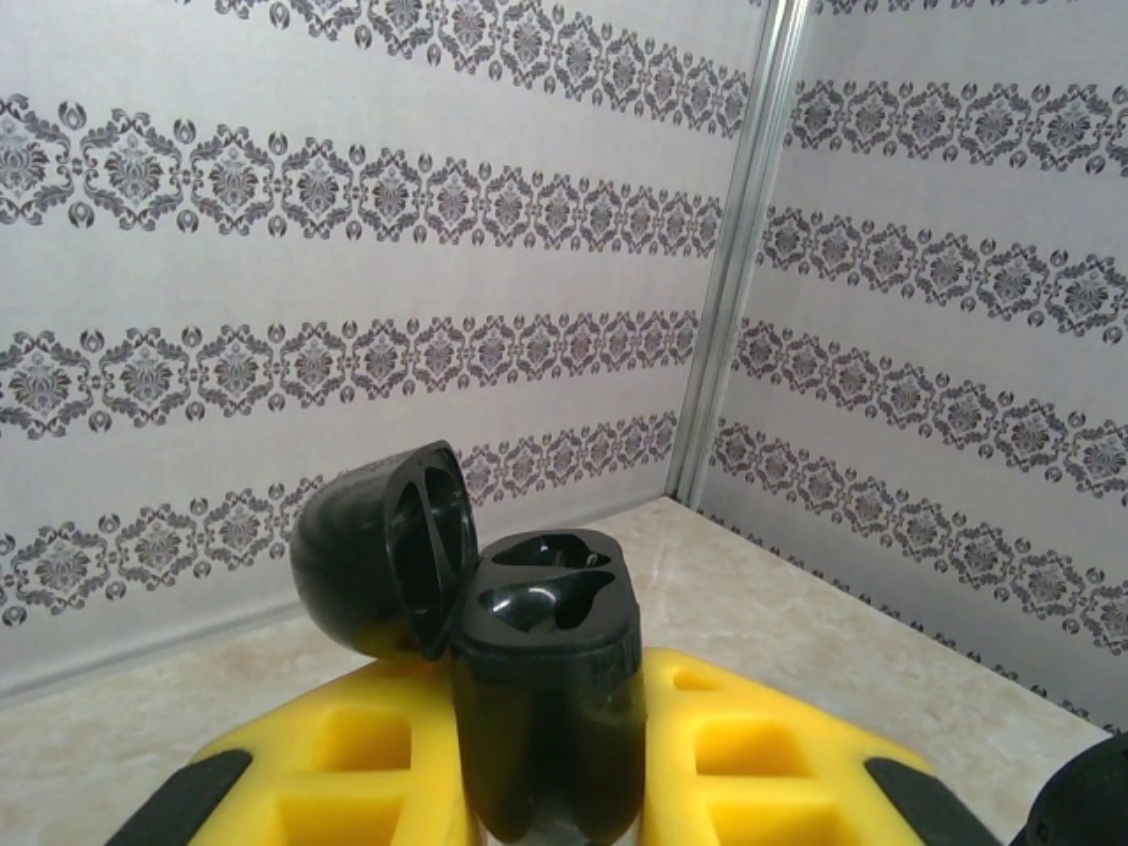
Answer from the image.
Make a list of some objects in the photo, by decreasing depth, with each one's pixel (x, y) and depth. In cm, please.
1. black rounded object: [383, 556]; 6.6 cm
2. black rounded object: [549, 693]; 6.4 cm

